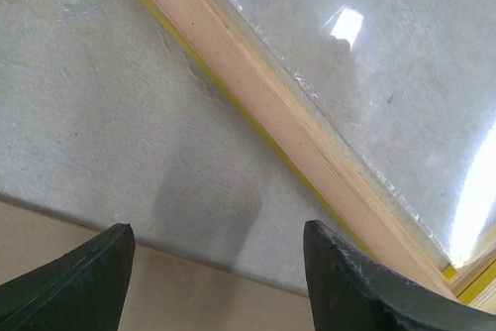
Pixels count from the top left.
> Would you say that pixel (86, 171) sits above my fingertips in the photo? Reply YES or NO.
YES
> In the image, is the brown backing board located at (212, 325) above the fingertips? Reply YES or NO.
NO
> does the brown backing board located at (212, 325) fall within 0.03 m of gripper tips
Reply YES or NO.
NO
